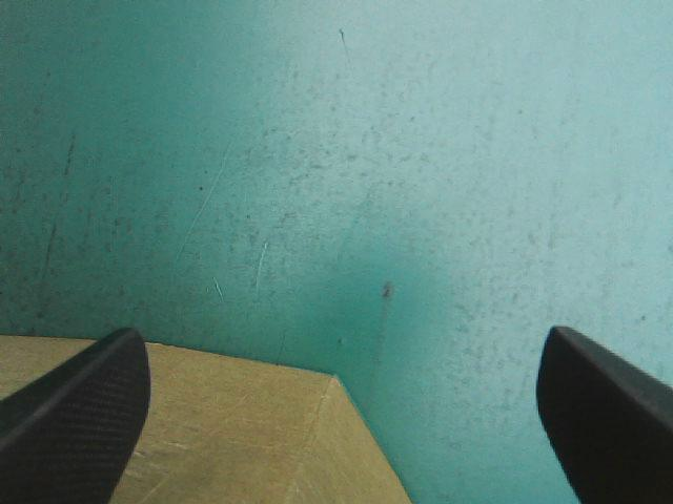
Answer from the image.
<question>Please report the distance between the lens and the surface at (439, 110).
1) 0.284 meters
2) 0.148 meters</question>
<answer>1</answer>
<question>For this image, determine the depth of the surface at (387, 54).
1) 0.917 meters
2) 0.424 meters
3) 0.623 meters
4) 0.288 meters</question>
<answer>4</answer>
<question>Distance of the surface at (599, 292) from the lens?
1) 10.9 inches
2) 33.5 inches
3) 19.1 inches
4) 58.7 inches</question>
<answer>1</answer>
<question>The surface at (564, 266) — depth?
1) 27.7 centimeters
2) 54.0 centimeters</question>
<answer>1</answer>
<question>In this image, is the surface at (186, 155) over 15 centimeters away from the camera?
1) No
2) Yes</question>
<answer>2</answer>
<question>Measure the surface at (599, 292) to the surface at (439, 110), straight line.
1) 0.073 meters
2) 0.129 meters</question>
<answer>2</answer>
